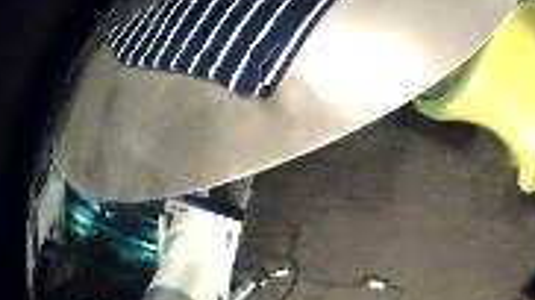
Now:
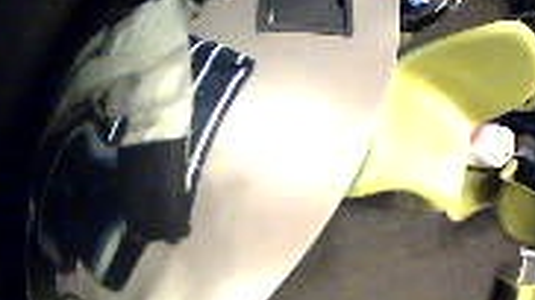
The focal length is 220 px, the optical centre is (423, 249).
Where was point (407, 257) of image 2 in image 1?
[465, 208]
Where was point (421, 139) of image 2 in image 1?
[521, 84]
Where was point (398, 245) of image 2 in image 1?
[461, 193]
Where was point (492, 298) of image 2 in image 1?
[531, 284]
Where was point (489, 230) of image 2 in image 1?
out of view
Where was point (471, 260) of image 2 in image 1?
[525, 238]
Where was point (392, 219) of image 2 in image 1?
[464, 165]
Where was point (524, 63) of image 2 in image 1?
out of view
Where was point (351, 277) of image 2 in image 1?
[406, 208]
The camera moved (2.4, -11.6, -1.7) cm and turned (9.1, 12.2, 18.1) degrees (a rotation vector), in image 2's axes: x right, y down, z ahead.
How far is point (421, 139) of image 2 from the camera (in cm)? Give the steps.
In image 1: (521, 84)
Lens distortion: too large to triangulate
Estimated depth ≈ 73.4 cm
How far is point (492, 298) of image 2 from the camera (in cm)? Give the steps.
In image 1: (531, 284)
Lens distortion: too large to triangulate
Estimated depth ≈ 273.2 cm
